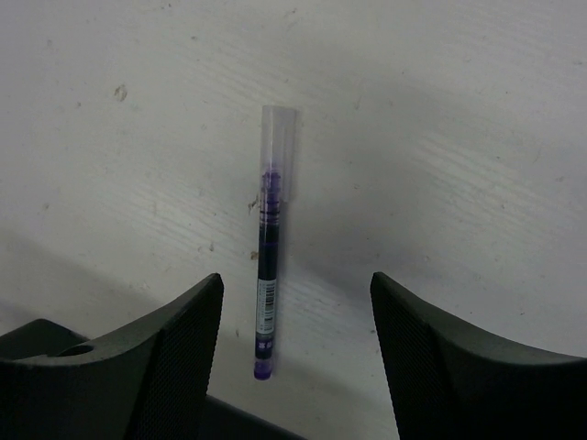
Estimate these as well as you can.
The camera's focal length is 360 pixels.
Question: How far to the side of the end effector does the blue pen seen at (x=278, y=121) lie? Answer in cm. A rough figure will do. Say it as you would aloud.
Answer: Left one centimetre

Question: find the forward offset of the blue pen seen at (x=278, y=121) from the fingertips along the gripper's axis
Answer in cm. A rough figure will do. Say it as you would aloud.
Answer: Six centimetres

